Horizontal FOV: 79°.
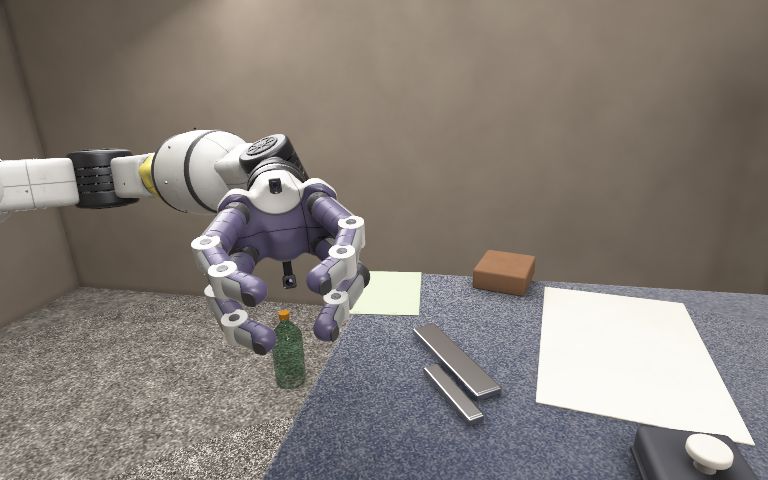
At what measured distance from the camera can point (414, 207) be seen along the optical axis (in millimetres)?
2255

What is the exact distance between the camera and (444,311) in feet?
3.246

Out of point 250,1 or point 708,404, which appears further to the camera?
point 250,1

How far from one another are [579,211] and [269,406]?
156.1cm

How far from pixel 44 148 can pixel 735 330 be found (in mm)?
3125

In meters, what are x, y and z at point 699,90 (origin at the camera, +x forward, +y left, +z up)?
(1.851, -1.252, 0.593)

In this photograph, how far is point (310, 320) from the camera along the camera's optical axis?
7.894ft

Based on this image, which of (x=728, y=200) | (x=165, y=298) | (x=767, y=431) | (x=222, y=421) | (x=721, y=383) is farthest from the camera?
(x=165, y=298)

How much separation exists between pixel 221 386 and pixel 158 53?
1.598 metres

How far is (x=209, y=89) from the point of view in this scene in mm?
2263

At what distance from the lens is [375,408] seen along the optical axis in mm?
711

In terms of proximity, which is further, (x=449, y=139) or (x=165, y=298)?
(x=165, y=298)

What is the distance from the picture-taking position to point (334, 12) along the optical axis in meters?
2.028

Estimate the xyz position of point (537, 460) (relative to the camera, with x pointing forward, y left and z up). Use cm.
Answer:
(60.9, -20.1, -28.8)

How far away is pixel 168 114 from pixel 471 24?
5.025ft

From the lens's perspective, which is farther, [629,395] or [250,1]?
[250,1]

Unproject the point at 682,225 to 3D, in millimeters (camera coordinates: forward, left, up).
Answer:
(2035, -1303, 63)

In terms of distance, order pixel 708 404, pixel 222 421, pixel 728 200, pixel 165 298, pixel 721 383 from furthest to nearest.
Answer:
pixel 165 298
pixel 728 200
pixel 222 421
pixel 721 383
pixel 708 404

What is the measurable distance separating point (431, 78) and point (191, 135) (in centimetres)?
147.2

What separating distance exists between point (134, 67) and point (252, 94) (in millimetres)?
629

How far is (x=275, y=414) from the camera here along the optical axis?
5.741 feet

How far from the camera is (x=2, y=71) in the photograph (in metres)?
2.346

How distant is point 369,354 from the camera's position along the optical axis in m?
0.846
